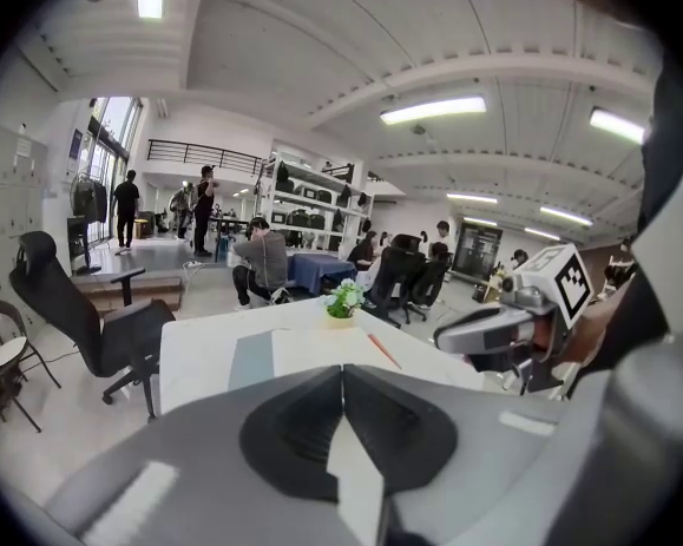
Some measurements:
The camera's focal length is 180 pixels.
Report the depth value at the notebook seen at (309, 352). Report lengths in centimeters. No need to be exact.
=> Maybe 32 centimeters.
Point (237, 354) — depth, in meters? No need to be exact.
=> Depth: 0.30 meters.
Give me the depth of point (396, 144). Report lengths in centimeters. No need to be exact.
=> Estimated at 292 centimeters.
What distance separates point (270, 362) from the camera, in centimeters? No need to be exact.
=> Roughly 28 centimeters.
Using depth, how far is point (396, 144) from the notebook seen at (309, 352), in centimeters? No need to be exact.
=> Roughly 385 centimeters.
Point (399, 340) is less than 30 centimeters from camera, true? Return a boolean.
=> False
